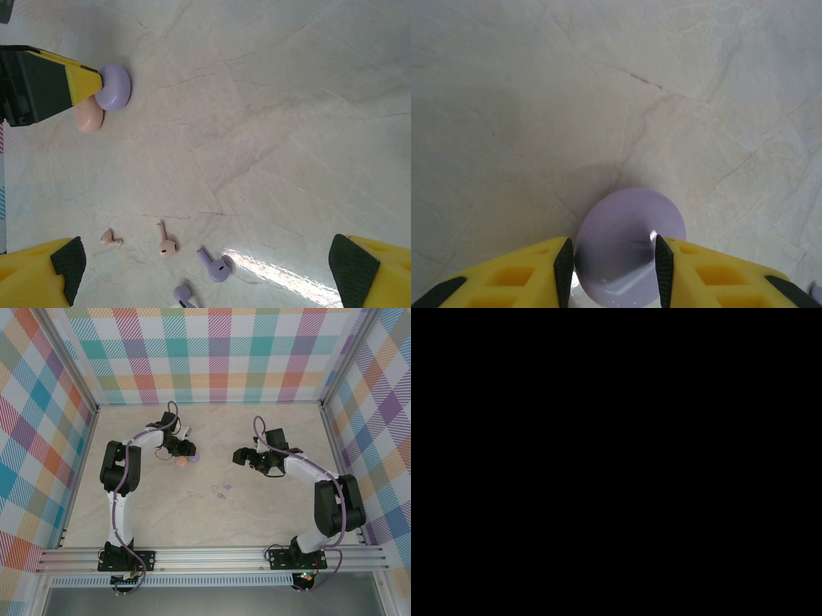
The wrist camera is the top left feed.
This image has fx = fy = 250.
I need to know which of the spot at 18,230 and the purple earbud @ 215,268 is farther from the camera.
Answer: spot at 18,230
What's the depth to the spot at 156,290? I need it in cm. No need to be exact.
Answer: 25
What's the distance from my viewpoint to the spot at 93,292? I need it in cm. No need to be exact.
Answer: 34
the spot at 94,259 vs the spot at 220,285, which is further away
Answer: spot at 94,259
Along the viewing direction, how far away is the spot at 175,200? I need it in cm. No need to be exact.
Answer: 23
